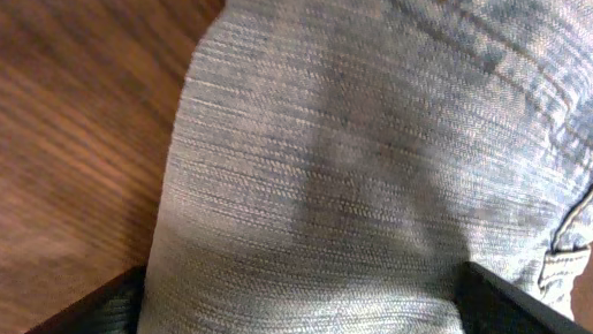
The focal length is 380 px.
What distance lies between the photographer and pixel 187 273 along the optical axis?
83 mm

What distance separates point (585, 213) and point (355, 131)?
109 mm

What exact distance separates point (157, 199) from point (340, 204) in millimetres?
49

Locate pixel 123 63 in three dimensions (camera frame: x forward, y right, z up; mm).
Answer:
(92, -42, 25)

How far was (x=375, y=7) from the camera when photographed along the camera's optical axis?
81 millimetres

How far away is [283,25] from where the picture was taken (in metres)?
0.08

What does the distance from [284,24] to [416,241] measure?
59mm

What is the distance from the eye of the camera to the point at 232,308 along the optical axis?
81 millimetres

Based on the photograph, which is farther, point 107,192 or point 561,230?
point 561,230

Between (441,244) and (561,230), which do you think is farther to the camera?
(561,230)

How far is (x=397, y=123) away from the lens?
0.278 ft

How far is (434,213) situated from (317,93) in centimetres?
4.1

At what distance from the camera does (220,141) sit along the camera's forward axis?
82 millimetres

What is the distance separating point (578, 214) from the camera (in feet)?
0.44

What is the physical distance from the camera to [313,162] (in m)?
0.08

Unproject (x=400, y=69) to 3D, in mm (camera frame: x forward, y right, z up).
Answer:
(83, 24, 22)

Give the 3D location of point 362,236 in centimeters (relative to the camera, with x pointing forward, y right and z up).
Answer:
(8.5, 1.5, -1.6)

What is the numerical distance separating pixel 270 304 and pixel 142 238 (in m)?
0.04

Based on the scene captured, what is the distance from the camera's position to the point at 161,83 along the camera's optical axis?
0.10m

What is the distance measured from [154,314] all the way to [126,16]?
0.233 feet
